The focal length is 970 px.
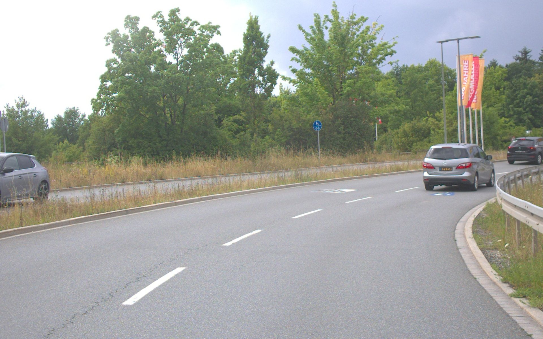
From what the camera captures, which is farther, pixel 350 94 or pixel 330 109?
pixel 350 94

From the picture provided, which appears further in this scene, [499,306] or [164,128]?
[164,128]

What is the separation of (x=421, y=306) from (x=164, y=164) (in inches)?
1371

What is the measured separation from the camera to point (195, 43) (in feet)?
174

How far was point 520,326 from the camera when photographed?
864 cm

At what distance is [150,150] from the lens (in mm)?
52370

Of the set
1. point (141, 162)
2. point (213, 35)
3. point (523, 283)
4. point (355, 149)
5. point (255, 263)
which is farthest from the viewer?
point (355, 149)

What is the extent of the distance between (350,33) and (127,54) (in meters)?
15.7

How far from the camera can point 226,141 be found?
54718mm

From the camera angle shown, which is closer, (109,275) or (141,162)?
(109,275)

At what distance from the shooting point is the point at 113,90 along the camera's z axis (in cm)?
5398

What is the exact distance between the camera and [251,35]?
4873 centimetres

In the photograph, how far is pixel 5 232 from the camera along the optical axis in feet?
55.1

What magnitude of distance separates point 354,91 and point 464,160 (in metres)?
31.1

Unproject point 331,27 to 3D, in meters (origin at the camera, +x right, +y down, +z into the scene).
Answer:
(4.19, -9.33, 65.55)

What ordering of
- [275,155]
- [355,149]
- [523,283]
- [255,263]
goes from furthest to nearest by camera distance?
[355,149]
[275,155]
[255,263]
[523,283]

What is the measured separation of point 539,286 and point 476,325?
1.92 meters

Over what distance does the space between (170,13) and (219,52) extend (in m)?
3.58

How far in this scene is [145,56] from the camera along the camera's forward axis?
165ft

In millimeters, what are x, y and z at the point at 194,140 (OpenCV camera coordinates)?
(-4109, -1400, 53355)

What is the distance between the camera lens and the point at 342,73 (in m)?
65.7

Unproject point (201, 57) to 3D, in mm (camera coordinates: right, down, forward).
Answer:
(-3631, -5765, 51563)

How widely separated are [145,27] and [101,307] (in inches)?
1820
